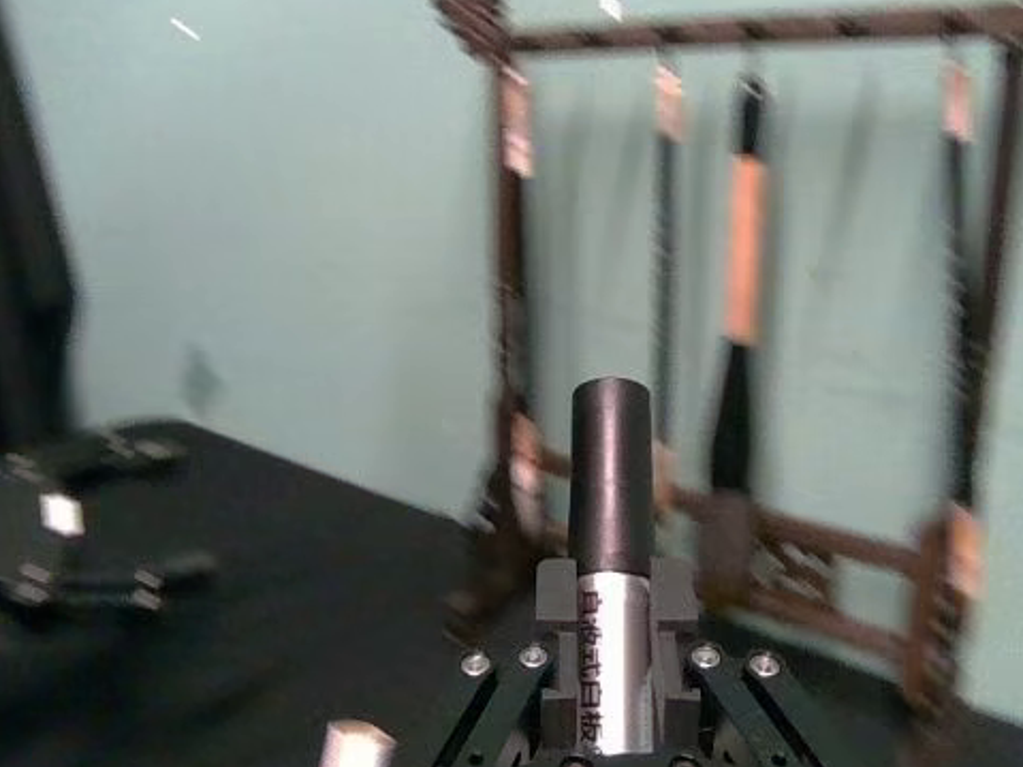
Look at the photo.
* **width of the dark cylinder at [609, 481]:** 0.015 m
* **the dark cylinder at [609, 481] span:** 0.039 m
